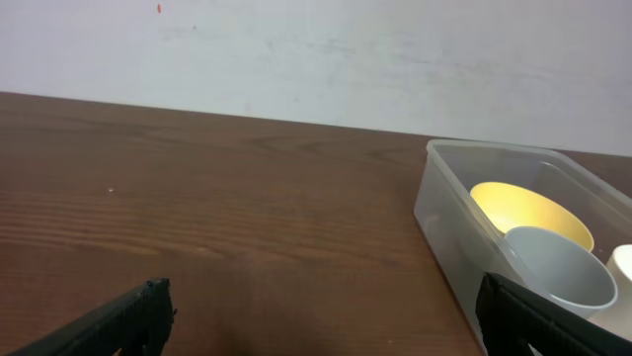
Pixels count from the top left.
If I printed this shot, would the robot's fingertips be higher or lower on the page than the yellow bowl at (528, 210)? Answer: In the shot, the robot's fingertips appear lower than the yellow bowl at (528, 210).
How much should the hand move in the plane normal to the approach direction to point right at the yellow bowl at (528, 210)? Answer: You'd move 23.7 cm right and 11.7 cm down.
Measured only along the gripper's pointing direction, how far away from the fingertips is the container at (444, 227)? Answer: Approx. 20.1 cm.
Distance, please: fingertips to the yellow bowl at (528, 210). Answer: Around 35.4 cm to the yellow bowl at (528, 210).
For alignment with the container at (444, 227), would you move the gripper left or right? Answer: It's right for the container at (444, 227).
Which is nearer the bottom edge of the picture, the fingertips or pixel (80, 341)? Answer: Pixel (80, 341) is nearer the bottom of the picture than the fingertips.
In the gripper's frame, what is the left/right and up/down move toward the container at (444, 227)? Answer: Move 12.9 cm right and 11.6 cm down.
